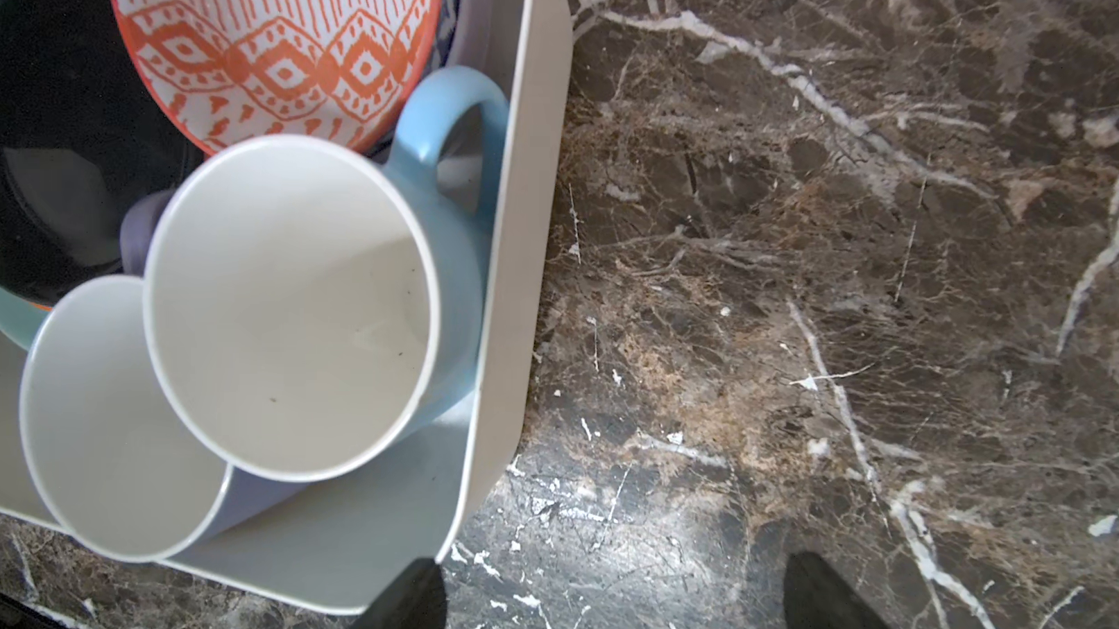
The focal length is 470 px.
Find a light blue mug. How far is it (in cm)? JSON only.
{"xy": [289, 306], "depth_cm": 15.0}
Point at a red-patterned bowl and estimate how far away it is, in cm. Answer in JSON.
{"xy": [275, 11], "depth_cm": 18.3}
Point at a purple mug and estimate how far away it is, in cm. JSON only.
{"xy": [109, 415], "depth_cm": 17.3}
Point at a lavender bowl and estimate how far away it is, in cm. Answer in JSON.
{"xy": [472, 11], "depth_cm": 15.2}
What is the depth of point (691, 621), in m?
0.217
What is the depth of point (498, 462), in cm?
18.1
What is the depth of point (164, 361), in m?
0.124
